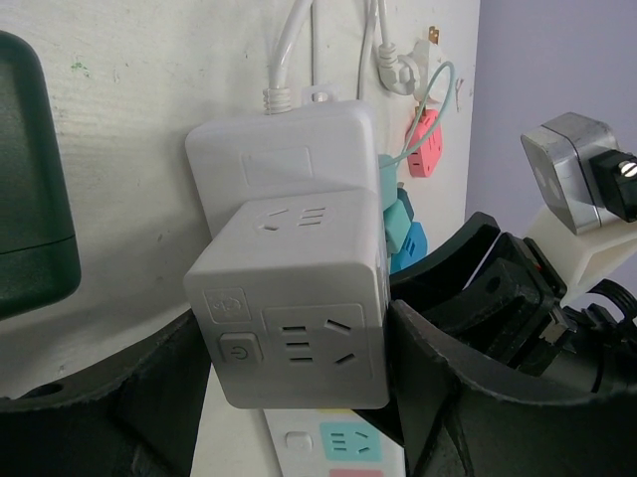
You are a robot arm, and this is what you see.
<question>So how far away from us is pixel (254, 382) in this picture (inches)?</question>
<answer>Roughly 5 in</answer>
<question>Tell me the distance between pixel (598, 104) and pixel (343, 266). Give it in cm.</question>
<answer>Roughly 64 cm</answer>
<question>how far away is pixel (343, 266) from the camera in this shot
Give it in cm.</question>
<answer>Roughly 10 cm</answer>
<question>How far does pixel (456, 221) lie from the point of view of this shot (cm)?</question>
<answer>Roughly 59 cm</answer>
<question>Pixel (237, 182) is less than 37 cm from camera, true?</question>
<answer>Yes</answer>
